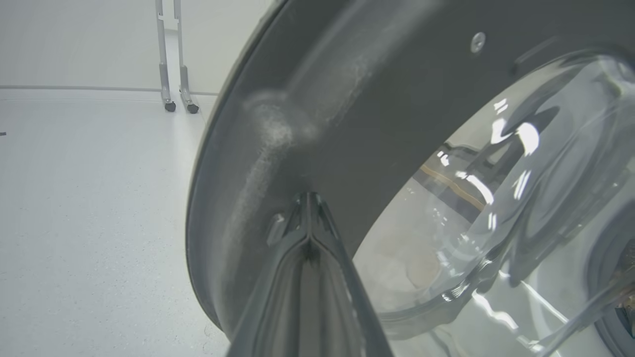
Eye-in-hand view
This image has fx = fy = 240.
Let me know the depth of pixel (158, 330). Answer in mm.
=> 460 mm
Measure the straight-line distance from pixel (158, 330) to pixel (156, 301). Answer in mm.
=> 64 mm
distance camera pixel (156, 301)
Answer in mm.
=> 504 mm
